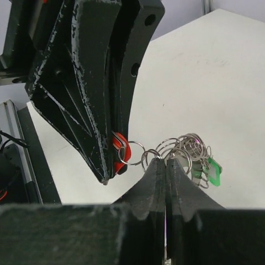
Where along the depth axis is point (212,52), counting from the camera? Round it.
0.63 meters
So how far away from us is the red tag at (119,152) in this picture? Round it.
0.17 meters
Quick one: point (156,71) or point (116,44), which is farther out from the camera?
point (156,71)
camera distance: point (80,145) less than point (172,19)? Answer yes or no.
yes
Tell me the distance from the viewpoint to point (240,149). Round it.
0.40 meters
